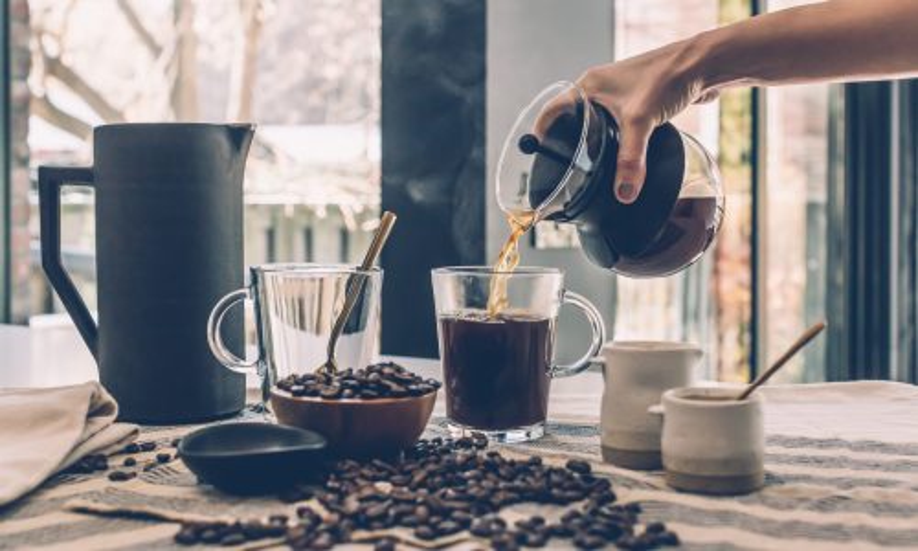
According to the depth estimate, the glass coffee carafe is 110.3 cm from the camera.
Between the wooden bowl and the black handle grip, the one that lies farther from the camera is the black handle grip.
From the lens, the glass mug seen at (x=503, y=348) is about 109.9 cm away.
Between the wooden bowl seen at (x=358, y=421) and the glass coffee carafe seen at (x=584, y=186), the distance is 22.2 cm.
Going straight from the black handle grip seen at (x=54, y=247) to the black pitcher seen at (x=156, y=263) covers 8.5 cm.
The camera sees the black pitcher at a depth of 113.9 cm.
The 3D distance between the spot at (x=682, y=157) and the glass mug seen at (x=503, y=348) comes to 18.6 cm.
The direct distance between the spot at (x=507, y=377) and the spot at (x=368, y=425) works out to 11.9 cm.
